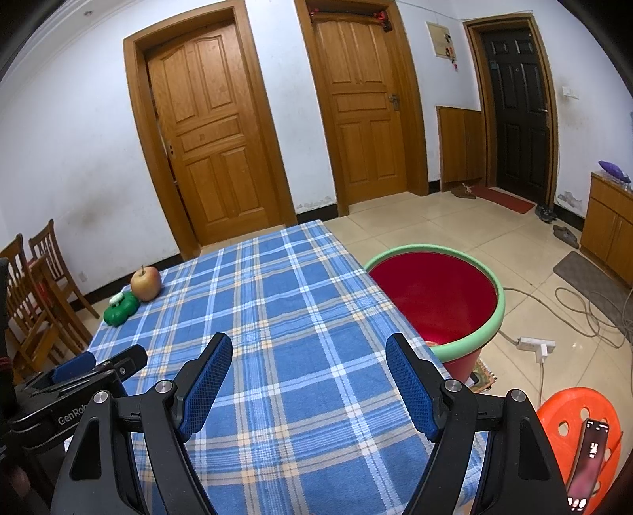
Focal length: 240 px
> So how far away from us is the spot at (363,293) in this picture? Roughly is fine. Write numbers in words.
One foot.
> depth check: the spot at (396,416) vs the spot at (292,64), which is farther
The spot at (292,64).
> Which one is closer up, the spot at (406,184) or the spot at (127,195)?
The spot at (127,195).
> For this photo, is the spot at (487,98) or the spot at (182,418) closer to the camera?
The spot at (182,418).
